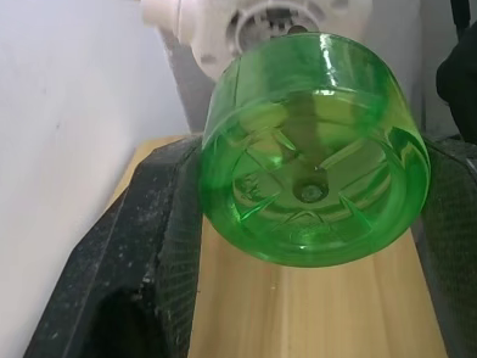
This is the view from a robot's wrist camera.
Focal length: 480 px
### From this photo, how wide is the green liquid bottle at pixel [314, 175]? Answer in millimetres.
39 millimetres.

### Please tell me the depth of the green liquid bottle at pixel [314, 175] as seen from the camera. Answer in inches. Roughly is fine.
4 inches.

